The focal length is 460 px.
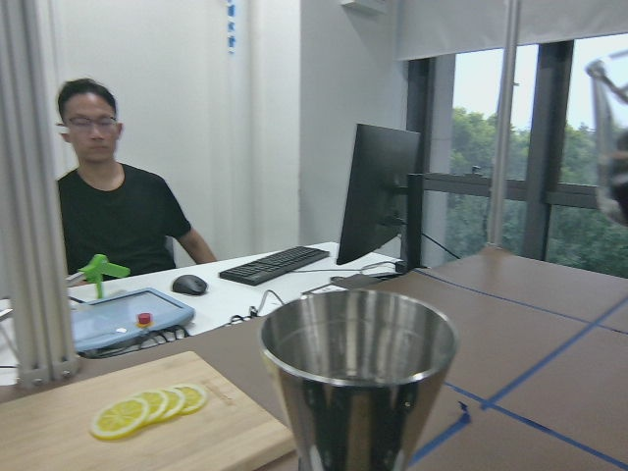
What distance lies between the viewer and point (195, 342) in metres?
0.70

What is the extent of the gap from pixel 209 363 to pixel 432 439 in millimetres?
316

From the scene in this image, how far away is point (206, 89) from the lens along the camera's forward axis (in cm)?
277.3

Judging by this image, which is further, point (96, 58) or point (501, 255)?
point (96, 58)

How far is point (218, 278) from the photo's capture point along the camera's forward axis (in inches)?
53.87

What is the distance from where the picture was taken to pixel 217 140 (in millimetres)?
2856

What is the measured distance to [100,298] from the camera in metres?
1.15

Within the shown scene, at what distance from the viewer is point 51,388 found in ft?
1.80

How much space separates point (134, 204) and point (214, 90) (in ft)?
4.67

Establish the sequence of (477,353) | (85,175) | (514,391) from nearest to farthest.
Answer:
1. (514,391)
2. (477,353)
3. (85,175)

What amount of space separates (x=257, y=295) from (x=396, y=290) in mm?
413

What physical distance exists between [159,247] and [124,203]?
21.7 centimetres

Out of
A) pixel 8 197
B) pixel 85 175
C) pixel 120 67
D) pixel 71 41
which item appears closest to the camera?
pixel 8 197

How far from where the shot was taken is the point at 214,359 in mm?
657

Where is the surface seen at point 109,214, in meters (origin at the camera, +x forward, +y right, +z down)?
(1.567, -0.704, -0.082)

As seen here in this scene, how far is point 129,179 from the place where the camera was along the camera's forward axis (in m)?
1.63

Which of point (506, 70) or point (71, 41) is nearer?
point (506, 70)

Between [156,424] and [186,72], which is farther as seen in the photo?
[186,72]

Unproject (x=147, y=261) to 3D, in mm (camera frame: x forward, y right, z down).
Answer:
(1670, -611, 85)

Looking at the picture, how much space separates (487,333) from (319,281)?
65.4 cm

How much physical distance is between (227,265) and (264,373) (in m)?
0.91

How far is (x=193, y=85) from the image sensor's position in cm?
271.0

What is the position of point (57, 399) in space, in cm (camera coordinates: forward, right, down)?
(51.2, -28.9, 18.2)
